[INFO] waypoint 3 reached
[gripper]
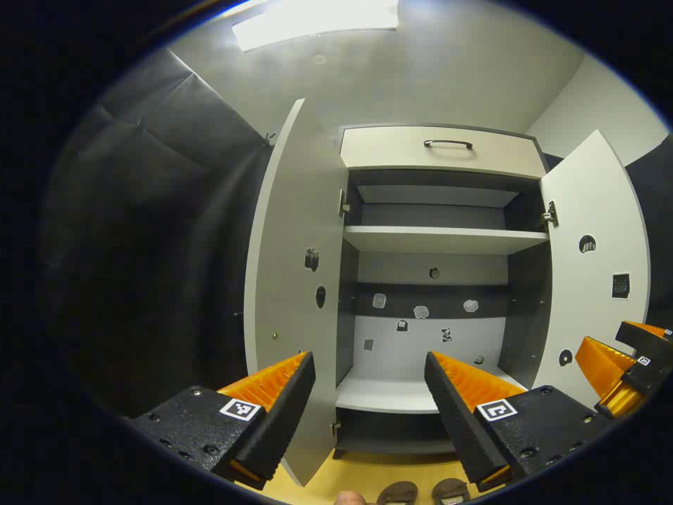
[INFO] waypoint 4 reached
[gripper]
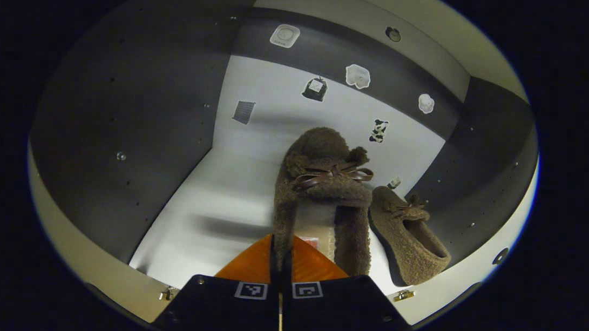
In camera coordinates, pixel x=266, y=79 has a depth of 23.4 centimetres.
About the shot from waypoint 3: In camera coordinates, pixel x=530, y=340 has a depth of 35.7 centimetres.
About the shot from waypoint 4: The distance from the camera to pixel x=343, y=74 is 22.9 centimetres.
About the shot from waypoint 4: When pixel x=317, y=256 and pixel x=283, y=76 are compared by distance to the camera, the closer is pixel x=317, y=256.
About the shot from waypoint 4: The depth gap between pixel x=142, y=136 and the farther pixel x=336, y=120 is 18.5 centimetres.
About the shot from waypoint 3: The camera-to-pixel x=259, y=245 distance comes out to 21.9 centimetres.
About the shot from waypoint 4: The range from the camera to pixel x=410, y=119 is 27.2 centimetres.
